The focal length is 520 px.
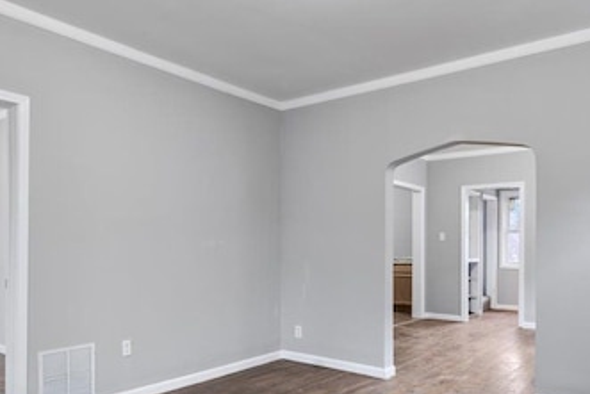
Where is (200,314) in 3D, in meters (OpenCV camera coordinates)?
(-0.82, 1.03, 4.42)

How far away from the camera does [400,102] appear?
4.68 m

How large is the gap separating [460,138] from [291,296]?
2.23 metres

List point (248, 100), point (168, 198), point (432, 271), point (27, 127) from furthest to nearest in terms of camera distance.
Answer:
point (432, 271), point (248, 100), point (168, 198), point (27, 127)

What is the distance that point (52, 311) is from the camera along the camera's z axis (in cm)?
336

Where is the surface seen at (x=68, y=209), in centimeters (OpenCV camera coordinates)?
(-154, 9, 352)

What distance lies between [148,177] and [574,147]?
314 cm

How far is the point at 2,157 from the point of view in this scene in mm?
5669

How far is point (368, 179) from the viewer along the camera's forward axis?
4838mm

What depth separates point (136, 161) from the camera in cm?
399

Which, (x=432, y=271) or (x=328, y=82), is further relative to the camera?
(x=432, y=271)

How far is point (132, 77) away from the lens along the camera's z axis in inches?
159

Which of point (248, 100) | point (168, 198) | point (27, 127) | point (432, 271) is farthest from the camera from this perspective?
point (432, 271)

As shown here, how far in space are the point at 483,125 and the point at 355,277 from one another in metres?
1.71

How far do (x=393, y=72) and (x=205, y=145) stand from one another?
1.72 m

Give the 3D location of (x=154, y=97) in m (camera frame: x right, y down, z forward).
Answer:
(-1.11, -0.77, 4.18)

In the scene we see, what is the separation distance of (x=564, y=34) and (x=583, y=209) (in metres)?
1.23

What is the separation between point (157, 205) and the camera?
4.13 meters

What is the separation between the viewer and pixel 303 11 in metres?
3.45

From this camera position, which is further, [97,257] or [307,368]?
[307,368]

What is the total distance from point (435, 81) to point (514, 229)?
6.54m

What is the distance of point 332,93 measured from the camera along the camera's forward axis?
200 inches

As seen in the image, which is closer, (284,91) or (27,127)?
(27,127)
